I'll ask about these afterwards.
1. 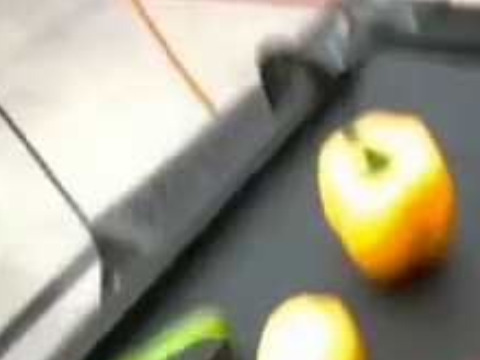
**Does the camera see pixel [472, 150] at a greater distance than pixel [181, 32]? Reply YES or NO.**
NO

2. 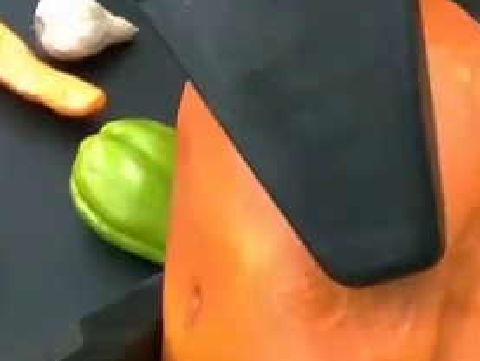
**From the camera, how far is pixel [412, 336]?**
0.2 feet

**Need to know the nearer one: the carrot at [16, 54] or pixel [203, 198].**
Pixel [203, 198]

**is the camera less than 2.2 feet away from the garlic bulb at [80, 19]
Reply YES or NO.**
YES

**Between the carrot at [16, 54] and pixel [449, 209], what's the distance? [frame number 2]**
1.1 feet

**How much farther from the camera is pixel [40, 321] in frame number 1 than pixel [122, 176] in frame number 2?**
5.1 feet

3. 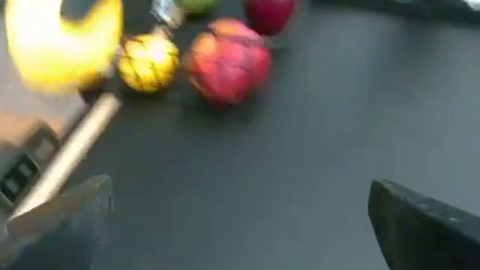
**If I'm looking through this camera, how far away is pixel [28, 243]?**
0.2 feet

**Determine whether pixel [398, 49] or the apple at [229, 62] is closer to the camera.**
The apple at [229, 62]

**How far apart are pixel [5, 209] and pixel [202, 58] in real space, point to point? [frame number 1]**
3.3 feet

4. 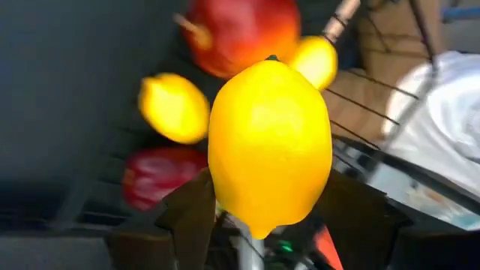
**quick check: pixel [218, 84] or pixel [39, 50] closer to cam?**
Pixel [39, 50]

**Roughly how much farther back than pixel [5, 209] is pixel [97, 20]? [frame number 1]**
3.8 feet

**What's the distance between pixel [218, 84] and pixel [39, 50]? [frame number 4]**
0.5 feet

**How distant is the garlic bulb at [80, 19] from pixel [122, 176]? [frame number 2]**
0.5 feet

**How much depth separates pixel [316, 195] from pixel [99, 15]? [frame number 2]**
1.1 feet

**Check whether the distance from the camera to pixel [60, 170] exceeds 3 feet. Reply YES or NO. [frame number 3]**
NO

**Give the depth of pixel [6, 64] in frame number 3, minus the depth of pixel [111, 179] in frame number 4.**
4.9 feet

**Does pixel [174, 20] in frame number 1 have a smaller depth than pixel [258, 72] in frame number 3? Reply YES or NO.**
NO

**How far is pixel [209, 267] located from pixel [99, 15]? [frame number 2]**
1.2 feet

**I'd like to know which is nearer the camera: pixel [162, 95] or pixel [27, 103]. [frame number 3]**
Pixel [162, 95]

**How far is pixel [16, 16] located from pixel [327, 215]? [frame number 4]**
0.7 feet

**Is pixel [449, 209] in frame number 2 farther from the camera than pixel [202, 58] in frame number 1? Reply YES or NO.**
NO

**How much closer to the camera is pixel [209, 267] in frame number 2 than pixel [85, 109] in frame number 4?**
0.4 feet

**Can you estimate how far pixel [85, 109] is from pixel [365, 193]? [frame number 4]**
0.7 feet

